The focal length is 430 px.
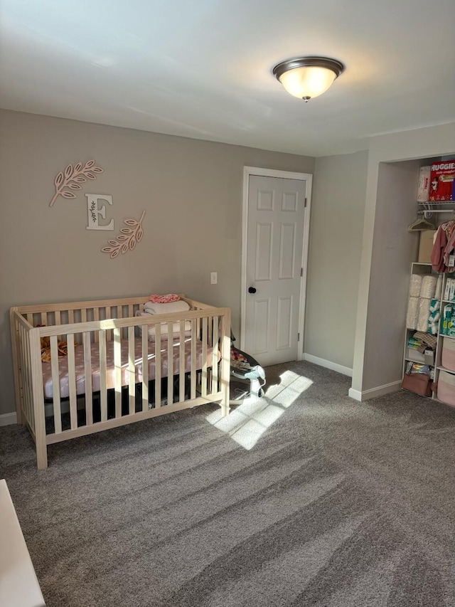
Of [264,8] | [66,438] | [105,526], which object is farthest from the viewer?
[66,438]

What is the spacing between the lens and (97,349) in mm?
3266

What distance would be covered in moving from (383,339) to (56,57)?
10.6 ft

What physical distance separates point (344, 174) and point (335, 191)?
19 cm

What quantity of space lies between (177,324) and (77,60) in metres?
2.03

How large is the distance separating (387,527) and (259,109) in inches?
100

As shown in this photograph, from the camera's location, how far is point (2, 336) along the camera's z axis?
10.0ft

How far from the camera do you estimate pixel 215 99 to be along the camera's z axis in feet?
8.41

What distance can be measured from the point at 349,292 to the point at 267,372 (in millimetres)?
1176

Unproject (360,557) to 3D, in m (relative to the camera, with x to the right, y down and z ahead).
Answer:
(0.62, 1.18, 1.98)

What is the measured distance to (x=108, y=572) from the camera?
187 cm

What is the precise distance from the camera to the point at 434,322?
3730mm

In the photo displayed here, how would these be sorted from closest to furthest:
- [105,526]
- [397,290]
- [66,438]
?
[105,526] → [66,438] → [397,290]

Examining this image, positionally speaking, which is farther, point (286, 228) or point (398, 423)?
point (286, 228)

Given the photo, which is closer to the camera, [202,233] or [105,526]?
[105,526]

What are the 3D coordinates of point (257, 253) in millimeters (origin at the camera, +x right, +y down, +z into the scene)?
(300, -507, 4332)

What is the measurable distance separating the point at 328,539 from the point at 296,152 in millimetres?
3468

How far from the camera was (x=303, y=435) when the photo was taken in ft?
10.2

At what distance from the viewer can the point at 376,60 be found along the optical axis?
6.34 ft

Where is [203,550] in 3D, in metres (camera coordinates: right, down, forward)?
(-0.11, 1.16, 2.00)

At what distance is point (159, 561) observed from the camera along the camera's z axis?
1936 mm

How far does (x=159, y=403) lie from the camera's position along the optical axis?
3.05 metres
